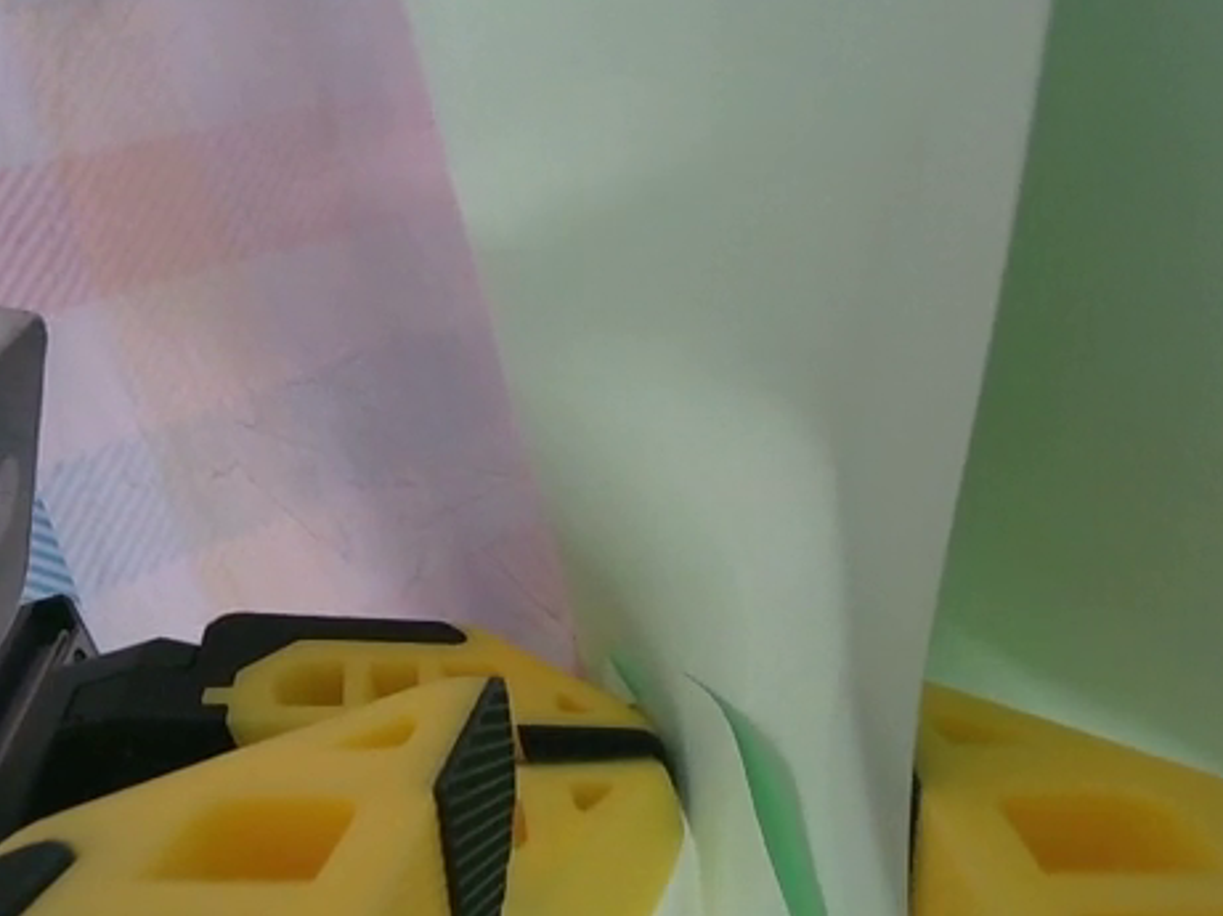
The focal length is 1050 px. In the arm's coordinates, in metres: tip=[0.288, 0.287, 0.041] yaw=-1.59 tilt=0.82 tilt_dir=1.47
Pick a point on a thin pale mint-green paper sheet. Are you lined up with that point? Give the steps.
Thin pale mint-green paper sheet: at (736, 91)
Where the gripper would land if it went straight down: (879, 582)
Offset right in the picture ≈ -0.021 m
Offset up in the picture ≈ 0.051 m
Picture right, in the arm's axes = (cos(yaw), sin(yaw)) = (cos(-1.59), sin(-1.59)) = (-0.019, -1.000)
Picture up, in the arm's axes = (-sin(yaw), cos(yaw)) = (1.000, -0.019)
Move = offset right · picture right + offset up · picture up = -0.021 · (-0.019, -1.000) + 0.051 · (1.000, -0.019) = (0.051, 0.020) m
Goal = tip + move = (0.288, 0.287) + (0.051, 0.020) = (0.339, 0.307) m
Length of the move = √(0.051² + 0.020²) = 0.055 m
Lined up (within 0.02 m)? 0.055 ≥ 0.02, so no
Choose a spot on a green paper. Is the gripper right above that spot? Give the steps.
Green paper: at (1102, 604)
Where the gripper would land if it went straight down: (879, 582)
Offset right in the picture ≈ 0.023 m
Offset up in the picture ≈ 0.009 m, ignoring height (the point only appears below the landing spot because of the viewpoint)
Picture right, in the arm's axes = (cos(yaw), sin(yaw)) = (cos(-1.59), sin(-1.59)) = (-0.019, -1.000)
Picture up, in the arm's axes = (-sin(yaw), cos(yaw)) = (1.000, -0.019)
Move = offset right · picture right + offset up · picture up = 0.023 · (-0.019, -1.000) + 0.009 · (1.000, -0.019) = (0.009, -0.023) m
Goal = tip + move = (0.288, 0.287) + (0.009, -0.023) = (0.297, 0.264) m
Length of the move = √(0.009² + (-0.023)²) = 0.025 m
Lined up (within 0.02 m)? 0.025 ≥ 0.02, so no
